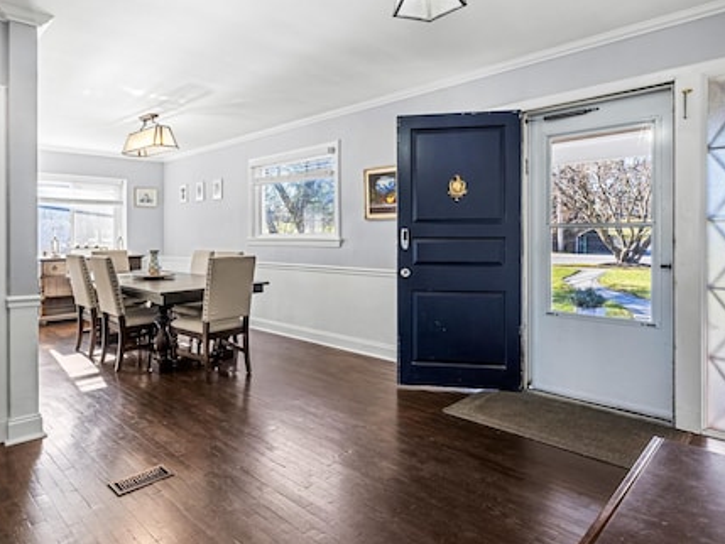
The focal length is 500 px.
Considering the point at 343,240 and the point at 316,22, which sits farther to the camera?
the point at 343,240

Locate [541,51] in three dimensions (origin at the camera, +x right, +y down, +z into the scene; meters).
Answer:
(1.24, -1.56, 3.62)

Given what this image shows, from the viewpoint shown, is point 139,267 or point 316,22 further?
point 139,267

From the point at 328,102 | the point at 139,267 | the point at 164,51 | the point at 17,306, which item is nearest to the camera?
the point at 17,306

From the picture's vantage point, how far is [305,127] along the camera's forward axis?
541 cm

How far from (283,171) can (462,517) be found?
4.40 meters

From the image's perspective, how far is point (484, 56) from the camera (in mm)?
3694

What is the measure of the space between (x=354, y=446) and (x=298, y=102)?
127 inches

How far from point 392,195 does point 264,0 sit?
92.2 inches

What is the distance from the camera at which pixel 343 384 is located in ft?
13.1

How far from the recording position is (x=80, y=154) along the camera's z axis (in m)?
6.57

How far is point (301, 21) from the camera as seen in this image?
290 cm

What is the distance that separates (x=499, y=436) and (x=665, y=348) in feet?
4.06

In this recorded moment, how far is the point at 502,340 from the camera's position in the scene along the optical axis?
3884mm

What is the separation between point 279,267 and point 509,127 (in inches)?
120

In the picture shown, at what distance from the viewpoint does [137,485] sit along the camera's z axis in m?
2.29

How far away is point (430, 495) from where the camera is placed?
2365 millimetres

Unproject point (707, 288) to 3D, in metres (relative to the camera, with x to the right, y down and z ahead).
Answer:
(1.94, 0.08, 3.15)

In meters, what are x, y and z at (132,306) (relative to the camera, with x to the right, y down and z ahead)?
(-2.19, 0.33, 4.52)

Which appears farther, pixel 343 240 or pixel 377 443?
pixel 343 240

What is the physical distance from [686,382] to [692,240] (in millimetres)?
834

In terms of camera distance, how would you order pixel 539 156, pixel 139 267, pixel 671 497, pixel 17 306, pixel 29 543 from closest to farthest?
pixel 671 497
pixel 29 543
pixel 17 306
pixel 539 156
pixel 139 267

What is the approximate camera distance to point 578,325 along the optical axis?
3754mm
